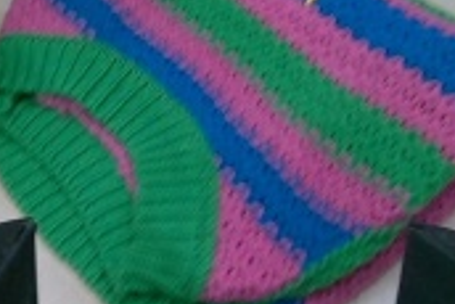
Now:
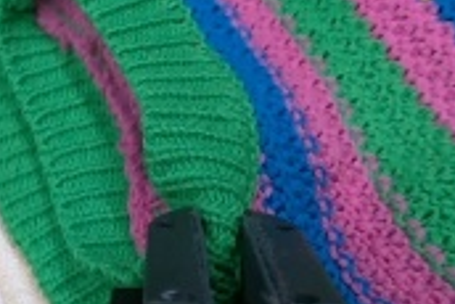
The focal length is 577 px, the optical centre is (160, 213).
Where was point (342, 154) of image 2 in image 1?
moved
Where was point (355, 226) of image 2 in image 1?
moved
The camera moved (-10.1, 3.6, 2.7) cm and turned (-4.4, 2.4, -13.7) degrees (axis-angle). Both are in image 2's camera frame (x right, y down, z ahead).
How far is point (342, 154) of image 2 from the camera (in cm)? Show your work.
Match in image 1: it moved, so can't triangulate
Estimated depth ≈ 10.0 cm
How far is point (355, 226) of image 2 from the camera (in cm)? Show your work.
Match in image 1: it moved, so can't triangulate
Estimated depth ≈ 9.5 cm
